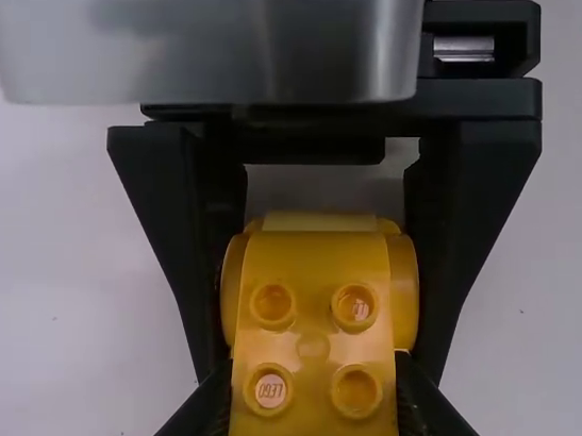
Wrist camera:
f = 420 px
Question: Pixel <206, 132> is it farther from camera than pixel <160, 353>?
Answer: Nope

Question: I'd like the distance from the camera to pixel <129, 70>.
Answer: Approximately 2.3 inches

Question: Looking at this photo, what's the depth of pixel <247, 314>?
Answer: Approximately 3.6 inches

Question: Distance of pixel <568, 223> from camera < 3.5 inches?
Answer: Nope

Question: What's the depth of pixel <42, 384> in this frame?
Answer: Approximately 5.5 inches

Question: How much distance lies between pixel <568, 223> and pixel <129, 70>, point to point?
Answer: Approximately 6.2 inches

Question: If I'm looking through this camera, how far away is pixel <572, 26>?
Answer: Approximately 7.7 inches

